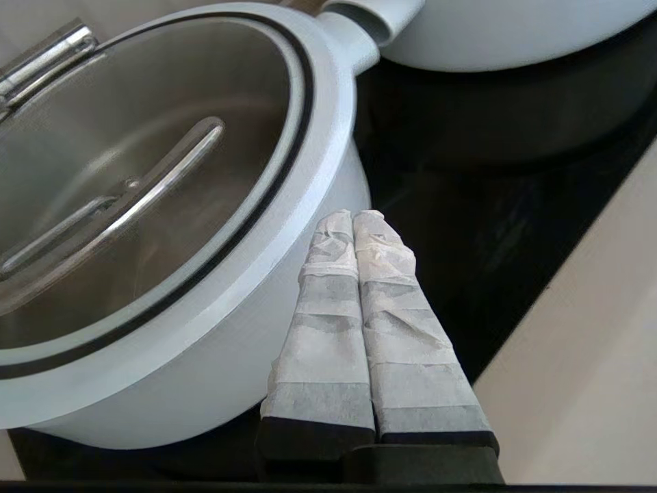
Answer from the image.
Question: Ranking point <650, 315> and point <155, 347> by distance from the camera, which comes out farther? Tell me briefly.
Answer: Probably point <650, 315>.

Question: depth from camera for point <640, 215>
Answer in a sentence.
Answer: I'd estimate 306 mm.

Question: From the camera's point of view, how much farther is point <486, 153> than point <185, 470>? Answer in a sentence.
Answer: The gap is 99 mm.

